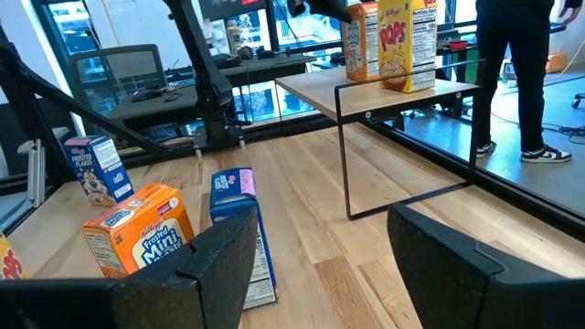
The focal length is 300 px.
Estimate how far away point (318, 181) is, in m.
0.525
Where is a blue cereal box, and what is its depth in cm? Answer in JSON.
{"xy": [96, 164], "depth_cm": 49.8}
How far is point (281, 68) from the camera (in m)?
1.138
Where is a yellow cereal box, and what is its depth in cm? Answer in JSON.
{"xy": [407, 16], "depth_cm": 36.5}
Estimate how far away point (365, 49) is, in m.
0.493
